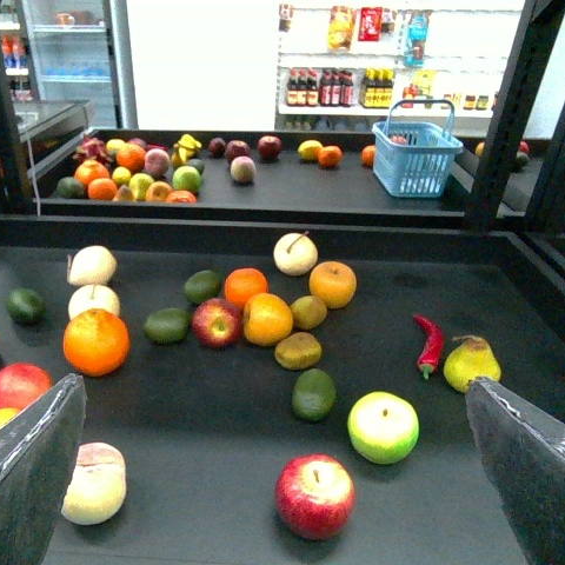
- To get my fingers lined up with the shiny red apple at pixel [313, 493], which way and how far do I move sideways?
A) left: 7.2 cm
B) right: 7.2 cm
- B
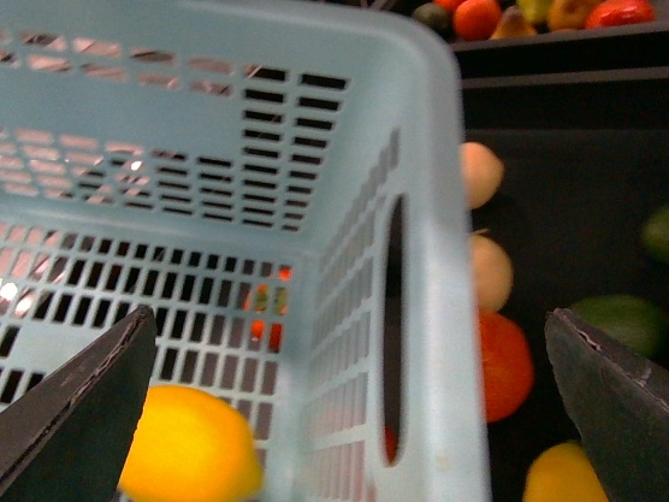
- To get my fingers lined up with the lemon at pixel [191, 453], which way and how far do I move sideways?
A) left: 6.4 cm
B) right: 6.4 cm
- A
